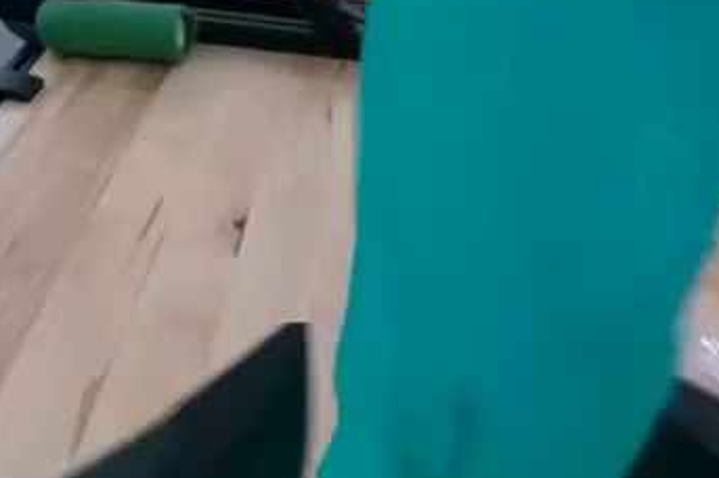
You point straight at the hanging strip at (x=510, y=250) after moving 0.4 cm right and 3.2 cm up.
